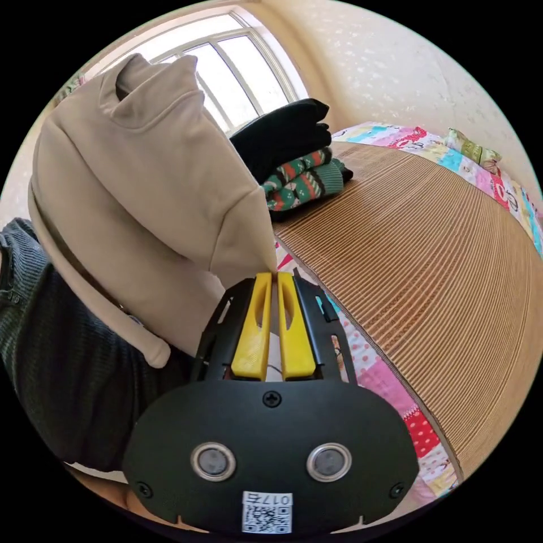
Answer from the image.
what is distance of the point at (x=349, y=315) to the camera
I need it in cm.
26.5 cm
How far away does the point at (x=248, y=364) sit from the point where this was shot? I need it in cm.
6.1 cm
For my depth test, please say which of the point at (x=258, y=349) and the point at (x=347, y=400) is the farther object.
the point at (x=258, y=349)
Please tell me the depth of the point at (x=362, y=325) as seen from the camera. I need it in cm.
24.7 cm
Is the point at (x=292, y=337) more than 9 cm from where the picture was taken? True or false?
false
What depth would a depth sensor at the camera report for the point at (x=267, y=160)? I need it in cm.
34.8 cm
